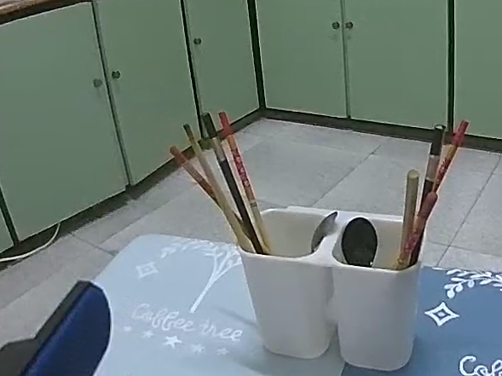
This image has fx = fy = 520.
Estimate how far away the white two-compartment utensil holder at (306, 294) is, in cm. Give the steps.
True size ~ 14.3 cm
Opposite edges: (246, 279), (416, 295)
Apparent size = sqrt((416 - 246)**2 + (295 - 279)**2) = 171 px
Depth = focal length * true size / apparent size = 520 * 14.3 / 171 = 43.5 cm
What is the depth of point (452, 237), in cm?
151.5
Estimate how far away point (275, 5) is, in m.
2.292
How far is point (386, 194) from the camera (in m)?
1.781
